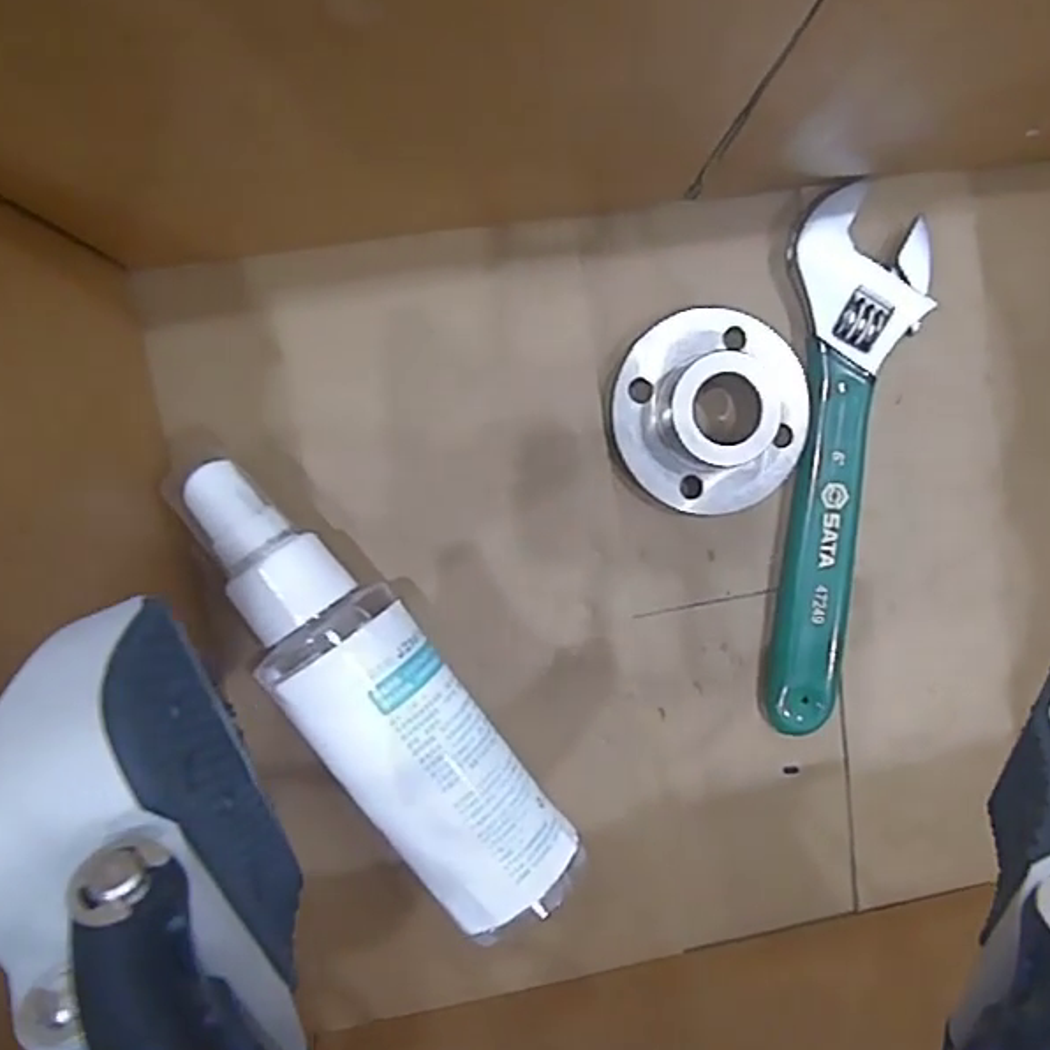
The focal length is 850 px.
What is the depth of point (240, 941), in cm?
8.6
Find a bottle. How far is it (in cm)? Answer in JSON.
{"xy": [349, 668], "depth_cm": 18.3}
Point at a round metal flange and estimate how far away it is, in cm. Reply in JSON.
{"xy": [710, 397], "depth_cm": 23.3}
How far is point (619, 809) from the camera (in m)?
0.257
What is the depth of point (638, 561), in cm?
24.4
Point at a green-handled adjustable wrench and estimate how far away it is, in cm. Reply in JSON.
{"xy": [867, 307], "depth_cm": 22.9}
